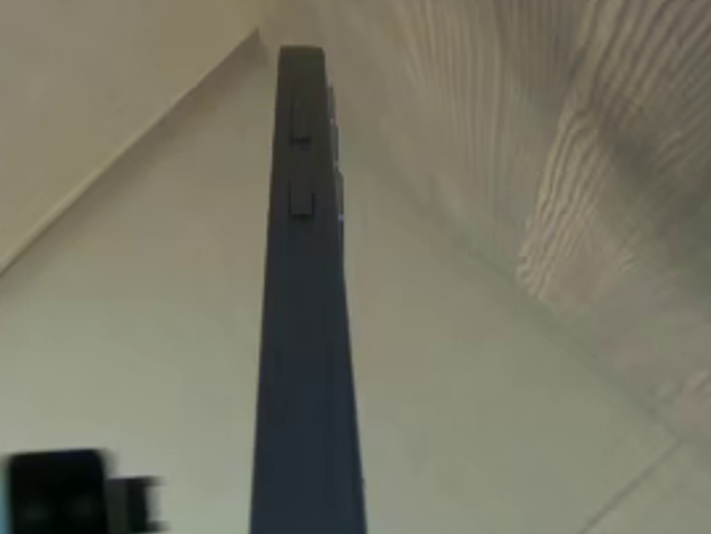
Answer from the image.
* **the spot at pixel 397,366 depth from viewpoint:** 92 cm
* **range to the spot at pixel 374,326:** 94 cm
* **the spot at pixel 178,461 distance to camera:** 94 cm
* **camera range to the spot at pixel 411,255:** 95 cm
